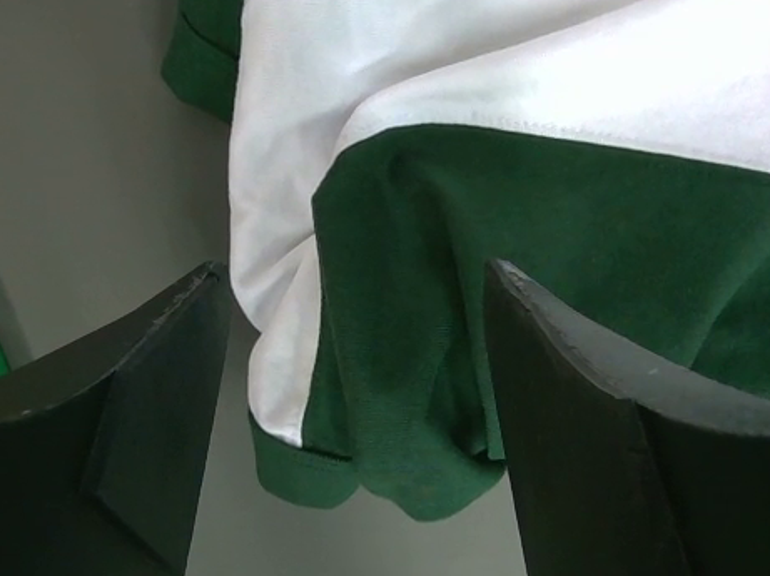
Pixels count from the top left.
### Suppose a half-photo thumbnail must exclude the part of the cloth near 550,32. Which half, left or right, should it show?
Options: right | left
left

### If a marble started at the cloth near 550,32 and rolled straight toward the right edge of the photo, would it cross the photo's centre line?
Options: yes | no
no

